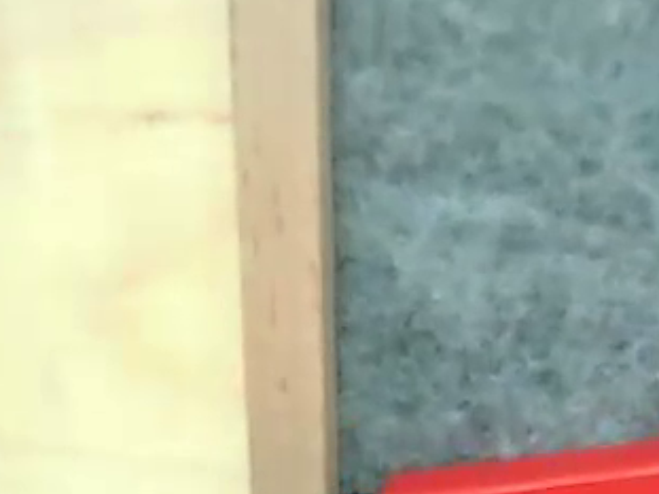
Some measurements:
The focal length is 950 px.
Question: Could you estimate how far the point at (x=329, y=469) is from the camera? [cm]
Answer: 12.0 cm

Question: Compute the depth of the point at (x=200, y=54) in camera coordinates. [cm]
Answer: 11.7 cm

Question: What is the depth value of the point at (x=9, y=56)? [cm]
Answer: 12.0 cm

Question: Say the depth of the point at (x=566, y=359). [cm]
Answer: 11.7 cm

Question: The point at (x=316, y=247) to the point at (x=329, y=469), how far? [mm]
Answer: 29 mm

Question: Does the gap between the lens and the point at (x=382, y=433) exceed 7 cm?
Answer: yes

